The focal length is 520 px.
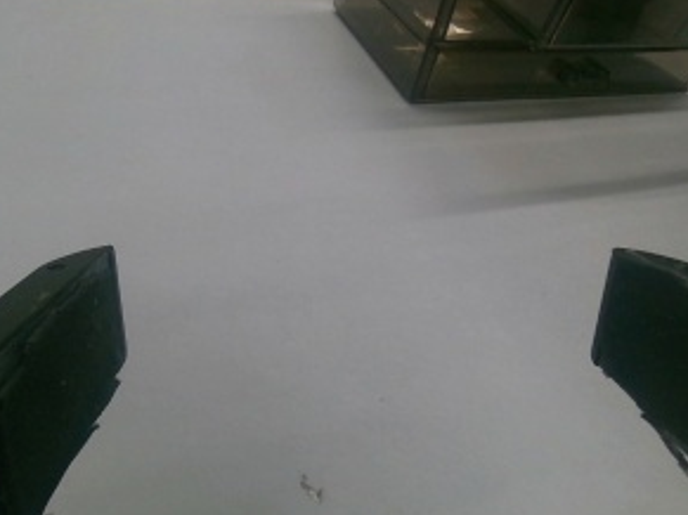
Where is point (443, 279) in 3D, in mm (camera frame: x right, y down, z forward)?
(40, 9, 212)

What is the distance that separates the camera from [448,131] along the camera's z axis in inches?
11.66

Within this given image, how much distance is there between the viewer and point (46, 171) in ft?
0.687

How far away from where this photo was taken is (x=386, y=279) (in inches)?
8.09

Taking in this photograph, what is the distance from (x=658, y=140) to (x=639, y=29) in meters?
0.083

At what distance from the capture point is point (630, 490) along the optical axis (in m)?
0.163

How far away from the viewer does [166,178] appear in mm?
221

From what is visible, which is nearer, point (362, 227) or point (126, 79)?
point (362, 227)

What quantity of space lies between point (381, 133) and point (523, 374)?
0.493ft

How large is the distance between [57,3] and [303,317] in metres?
0.287

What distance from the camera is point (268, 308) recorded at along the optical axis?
183mm

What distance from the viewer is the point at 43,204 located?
19.6 centimetres

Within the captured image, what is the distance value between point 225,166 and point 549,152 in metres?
0.184

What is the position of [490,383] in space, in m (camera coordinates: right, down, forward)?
(0.050, 0.044, 0.181)

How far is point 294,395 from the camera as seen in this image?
0.161 meters

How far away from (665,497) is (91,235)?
0.214 meters

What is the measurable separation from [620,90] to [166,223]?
0.323 metres

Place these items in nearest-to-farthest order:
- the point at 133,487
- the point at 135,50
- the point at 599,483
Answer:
the point at 133,487
the point at 599,483
the point at 135,50

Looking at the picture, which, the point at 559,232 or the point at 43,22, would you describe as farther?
the point at 43,22

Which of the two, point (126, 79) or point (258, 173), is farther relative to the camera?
point (126, 79)

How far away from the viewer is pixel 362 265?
0.684ft

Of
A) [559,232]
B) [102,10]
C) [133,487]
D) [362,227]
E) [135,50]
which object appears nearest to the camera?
[133,487]

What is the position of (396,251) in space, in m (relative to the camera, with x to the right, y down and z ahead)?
(0.021, -0.002, 0.217)
